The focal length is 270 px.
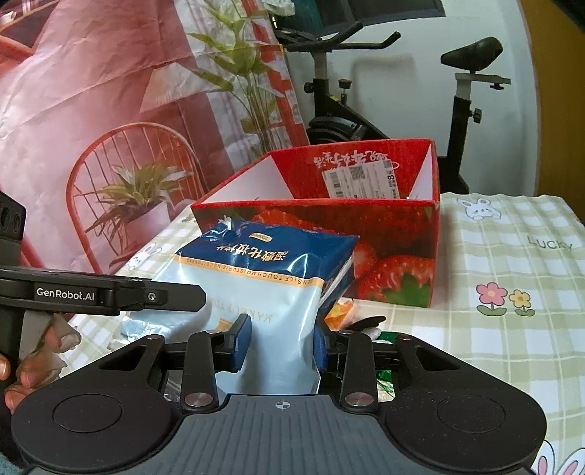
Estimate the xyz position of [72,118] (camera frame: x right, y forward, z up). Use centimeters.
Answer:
(-52.8, 47.6, 34.9)

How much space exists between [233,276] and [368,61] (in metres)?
1.354

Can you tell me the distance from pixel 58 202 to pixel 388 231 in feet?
2.365

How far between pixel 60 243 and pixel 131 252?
216mm

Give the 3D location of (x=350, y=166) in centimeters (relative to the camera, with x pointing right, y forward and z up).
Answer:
(12.1, 45.0, 15.7)

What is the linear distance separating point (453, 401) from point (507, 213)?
48.5 centimetres

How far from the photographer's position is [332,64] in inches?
45.22

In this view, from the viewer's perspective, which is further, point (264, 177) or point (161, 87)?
point (161, 87)

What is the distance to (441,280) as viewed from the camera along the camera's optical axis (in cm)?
29.6

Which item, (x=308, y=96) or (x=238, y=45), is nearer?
(x=238, y=45)

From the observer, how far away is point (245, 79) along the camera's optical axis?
0.813 meters

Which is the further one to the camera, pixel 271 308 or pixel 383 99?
pixel 383 99

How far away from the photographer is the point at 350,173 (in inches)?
18.00

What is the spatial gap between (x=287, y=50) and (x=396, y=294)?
3.094 ft

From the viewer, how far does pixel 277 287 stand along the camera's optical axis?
0.146 m

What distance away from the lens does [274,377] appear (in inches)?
4.98

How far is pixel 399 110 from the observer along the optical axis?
1082mm

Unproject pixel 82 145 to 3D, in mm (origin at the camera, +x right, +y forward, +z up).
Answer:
(-507, 519, 281)

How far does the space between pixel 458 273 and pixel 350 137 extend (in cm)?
91.8

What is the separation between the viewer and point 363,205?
0.781 ft

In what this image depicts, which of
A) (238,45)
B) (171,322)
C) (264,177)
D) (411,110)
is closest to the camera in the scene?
(171,322)

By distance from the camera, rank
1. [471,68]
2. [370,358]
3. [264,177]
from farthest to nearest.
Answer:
[471,68] > [264,177] > [370,358]

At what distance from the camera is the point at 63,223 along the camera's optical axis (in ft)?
1.742
